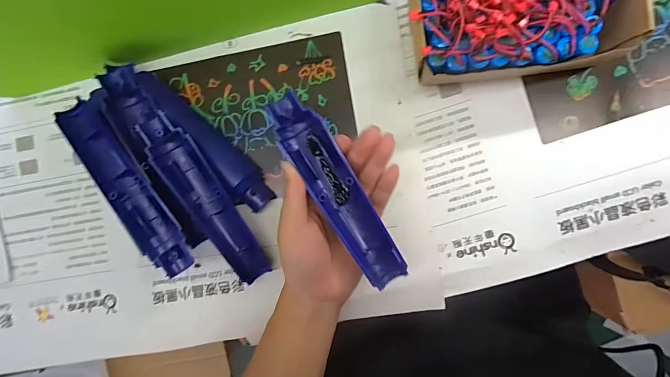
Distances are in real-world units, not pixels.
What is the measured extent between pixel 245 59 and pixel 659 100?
375 mm

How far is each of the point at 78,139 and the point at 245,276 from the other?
0.607ft

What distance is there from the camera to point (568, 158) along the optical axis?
0.330m

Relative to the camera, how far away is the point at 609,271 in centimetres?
69.7

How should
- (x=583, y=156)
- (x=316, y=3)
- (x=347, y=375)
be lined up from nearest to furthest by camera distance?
(x=583, y=156), (x=347, y=375), (x=316, y=3)

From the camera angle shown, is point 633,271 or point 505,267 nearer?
point 505,267

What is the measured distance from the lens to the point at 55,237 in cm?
36.7

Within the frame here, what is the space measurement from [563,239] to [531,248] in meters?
0.029

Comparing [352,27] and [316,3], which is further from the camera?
[316,3]

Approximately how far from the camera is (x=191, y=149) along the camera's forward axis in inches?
12.89

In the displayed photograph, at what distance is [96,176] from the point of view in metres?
0.314

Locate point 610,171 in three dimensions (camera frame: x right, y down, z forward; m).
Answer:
(0.244, -0.015, 0.328)

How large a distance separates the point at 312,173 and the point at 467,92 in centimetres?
16.6

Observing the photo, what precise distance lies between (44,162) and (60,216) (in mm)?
55

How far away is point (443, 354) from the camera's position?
0.419 metres

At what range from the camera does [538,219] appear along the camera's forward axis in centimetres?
33.2

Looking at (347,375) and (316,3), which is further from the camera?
(316,3)

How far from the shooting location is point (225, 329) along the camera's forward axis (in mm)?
353

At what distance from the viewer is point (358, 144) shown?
286 millimetres

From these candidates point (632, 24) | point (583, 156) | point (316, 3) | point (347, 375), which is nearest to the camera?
point (632, 24)

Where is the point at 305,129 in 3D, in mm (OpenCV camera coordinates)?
(-24, -48, 301)

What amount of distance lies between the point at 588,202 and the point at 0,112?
22.44 inches

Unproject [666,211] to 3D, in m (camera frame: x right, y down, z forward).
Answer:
(0.289, 0.020, 0.322)
